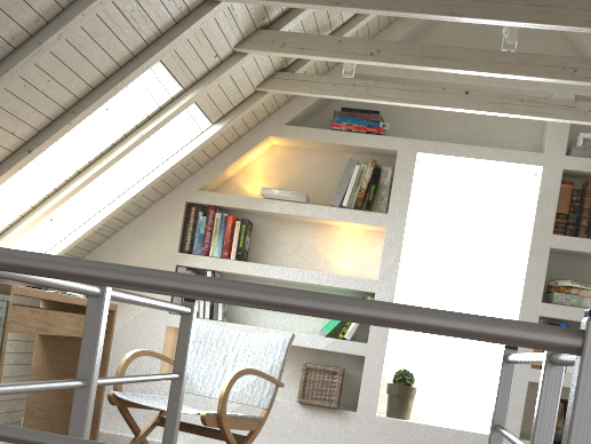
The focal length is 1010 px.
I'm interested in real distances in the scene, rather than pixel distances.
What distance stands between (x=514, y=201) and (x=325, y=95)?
1.28m

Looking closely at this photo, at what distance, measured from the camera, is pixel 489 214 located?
5.43m

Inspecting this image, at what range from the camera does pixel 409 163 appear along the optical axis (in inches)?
203

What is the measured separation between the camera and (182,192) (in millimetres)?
5258

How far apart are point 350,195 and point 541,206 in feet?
3.01

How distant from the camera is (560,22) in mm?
3404

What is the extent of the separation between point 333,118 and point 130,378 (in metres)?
3.51

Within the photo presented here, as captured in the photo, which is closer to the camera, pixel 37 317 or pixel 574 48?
pixel 37 317

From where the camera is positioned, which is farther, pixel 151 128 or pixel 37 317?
pixel 151 128

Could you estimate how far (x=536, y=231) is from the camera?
5036mm

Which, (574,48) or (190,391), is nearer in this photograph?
(190,391)

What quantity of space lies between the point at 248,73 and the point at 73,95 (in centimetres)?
114

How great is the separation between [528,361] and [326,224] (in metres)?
3.39

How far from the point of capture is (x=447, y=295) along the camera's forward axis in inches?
213

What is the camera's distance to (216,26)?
3853 millimetres

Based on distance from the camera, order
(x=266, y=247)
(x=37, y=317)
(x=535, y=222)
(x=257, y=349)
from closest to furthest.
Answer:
(x=37, y=317) < (x=257, y=349) < (x=535, y=222) < (x=266, y=247)

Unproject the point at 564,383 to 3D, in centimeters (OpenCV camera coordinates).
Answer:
(129, 78, 493)

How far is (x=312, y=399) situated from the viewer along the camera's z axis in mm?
5011

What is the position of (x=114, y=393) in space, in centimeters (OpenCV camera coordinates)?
(-72, 68, 391)

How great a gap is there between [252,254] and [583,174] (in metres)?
1.69

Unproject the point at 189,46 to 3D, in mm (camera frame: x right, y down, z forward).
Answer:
(-399, -645, 3838)

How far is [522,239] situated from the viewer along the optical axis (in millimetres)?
5239

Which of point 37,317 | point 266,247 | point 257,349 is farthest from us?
point 266,247
